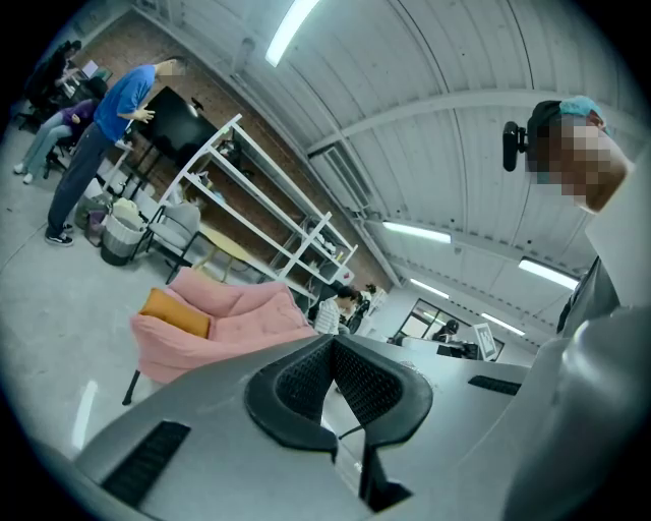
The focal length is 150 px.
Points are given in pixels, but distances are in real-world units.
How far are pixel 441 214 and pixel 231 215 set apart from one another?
351.2 centimetres

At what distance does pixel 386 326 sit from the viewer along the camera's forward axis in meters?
5.540

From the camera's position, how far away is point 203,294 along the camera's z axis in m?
0.785

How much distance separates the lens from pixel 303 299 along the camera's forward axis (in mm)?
3437

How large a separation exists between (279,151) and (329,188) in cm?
124.1

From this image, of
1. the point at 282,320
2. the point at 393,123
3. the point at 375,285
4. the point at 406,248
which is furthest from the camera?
the point at 375,285

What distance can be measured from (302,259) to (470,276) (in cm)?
375.9

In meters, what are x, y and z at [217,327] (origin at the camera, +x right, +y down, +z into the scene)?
(-0.698, 0.423, 0.781)

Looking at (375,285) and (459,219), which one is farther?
(375,285)

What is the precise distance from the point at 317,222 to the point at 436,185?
2.228 metres

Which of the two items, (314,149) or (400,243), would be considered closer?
(314,149)

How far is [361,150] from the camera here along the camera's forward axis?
82.12 inches

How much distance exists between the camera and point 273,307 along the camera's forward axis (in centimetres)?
89.2

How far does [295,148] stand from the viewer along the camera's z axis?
2453mm

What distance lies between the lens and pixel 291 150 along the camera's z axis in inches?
99.98

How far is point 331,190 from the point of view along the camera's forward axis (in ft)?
10.277

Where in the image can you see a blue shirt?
[114,102]

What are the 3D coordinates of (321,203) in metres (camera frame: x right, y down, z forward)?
(-0.178, -1.220, 3.244)

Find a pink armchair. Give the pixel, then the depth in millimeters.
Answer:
(249, 317), 882 millimeters

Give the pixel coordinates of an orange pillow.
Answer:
[175, 313]
